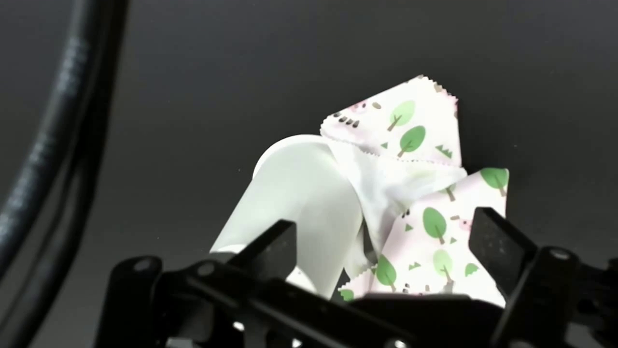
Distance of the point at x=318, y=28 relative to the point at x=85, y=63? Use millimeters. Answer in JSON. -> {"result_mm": 177}
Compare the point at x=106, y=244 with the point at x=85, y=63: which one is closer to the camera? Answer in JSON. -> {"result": "point at x=85, y=63"}
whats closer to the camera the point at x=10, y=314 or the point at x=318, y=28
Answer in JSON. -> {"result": "point at x=318, y=28"}
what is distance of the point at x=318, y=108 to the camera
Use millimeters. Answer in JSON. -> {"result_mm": 232}
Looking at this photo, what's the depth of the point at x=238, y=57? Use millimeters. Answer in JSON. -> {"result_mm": 231}
